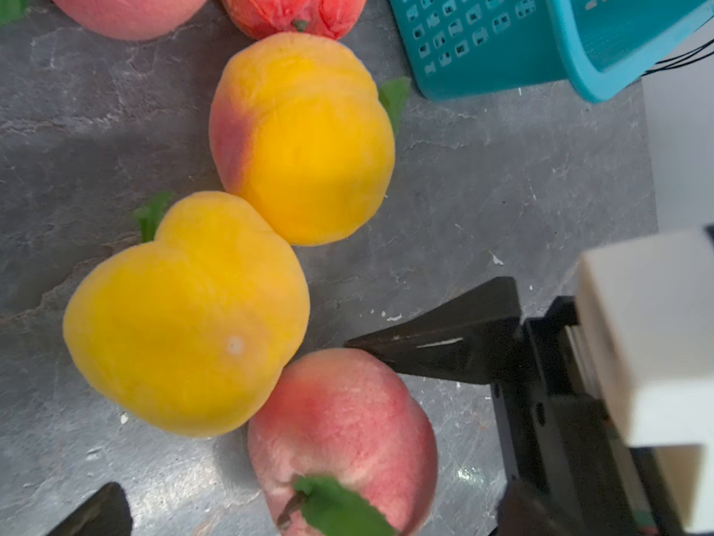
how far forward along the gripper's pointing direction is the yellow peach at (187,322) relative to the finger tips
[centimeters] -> approx. 2.7 cm
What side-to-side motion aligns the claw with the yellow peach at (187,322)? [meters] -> 0.034 m left
